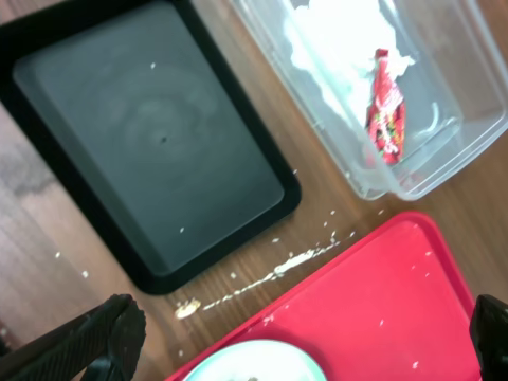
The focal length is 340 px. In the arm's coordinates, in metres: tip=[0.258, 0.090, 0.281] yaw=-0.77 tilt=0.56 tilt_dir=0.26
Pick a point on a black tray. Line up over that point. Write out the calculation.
Black tray: pixel (106, 72)
Spot straight below the gripper: (223, 225)
Gap right in the image ≈ -0.116 m
Gap up in the image ≈ 0.155 m
Image right, in the arm's axes = (cos(yaw), sin(yaw)) = (cos(-0.77), sin(-0.77)) = (0.718, -0.696)
Image up, in the arm's axes = (-sin(yaw), cos(yaw)) = (0.696, 0.718)
Move = gap right × image right + gap up × image up = -0.116 × (0.718, -0.696) + 0.155 × (0.696, 0.718) = (0.025, 0.192) m
Target = tip + move = (0.258, 0.090) + (0.025, 0.192) = (0.283, 0.282) m
Distance to move = √(0.025² + 0.192²) = 0.194 m
Lined up before the move (within 0.02 m)? 0.194 ≥ 0.02, so no
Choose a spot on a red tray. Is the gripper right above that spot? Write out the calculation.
Red tray: pixel (374, 315)
Spot straight below the gripper: (223, 225)
Gap right in the image ≈ 0.186 m
Gap up in the image ≈ -0.117 m
Image right, in the arm's axes = (cos(yaw), sin(yaw)) = (cos(-0.77), sin(-0.77)) = (0.718, -0.696)
Image up, in the arm's axes = (-sin(yaw), cos(yaw)) = (0.696, 0.718)
Move = gap right × image right + gap up × image up = 0.186 × (0.718, -0.696) + (-0.117) × (0.696, 0.718) = (0.052, -0.213) m
Target = tip + move = (0.258, 0.090) + (0.052, -0.213) = (0.310, -0.123) m
Distance to move = √(0.052² + (-0.213)²) = 0.219 m
Lined up (within 0.02 m)? 0.219 ≥ 0.02, so no
